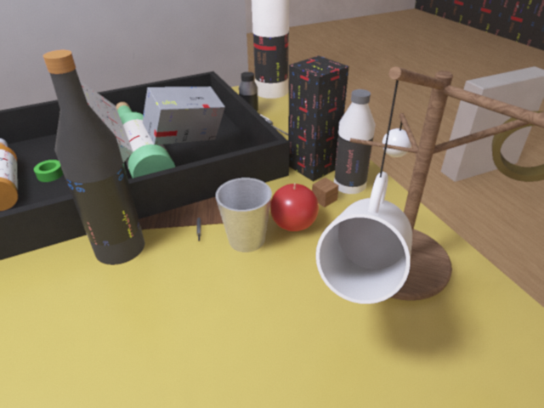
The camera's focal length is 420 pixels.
Q1. Say the depth of the ball near (x=398, y=140). Use a full sentence.
A1. The distance from the camera to the ball near (x=398, y=140) is 62.2 cm.

Q2. I want the one farther from the camera, the bottle near (x=249, y=89) or the cup near (x=245, y=222). Use a full sentence.
A2. Looking at the bottle near (x=249, y=89) and the cup near (x=245, y=222), the one further back is the bottle.

Q3. Need depth of the point at (x=89, y=303) from the camera. Use a full sentence.
A3. Relative to the camera, the point at (x=89, y=303) sits at a depth of 57.4 cm.

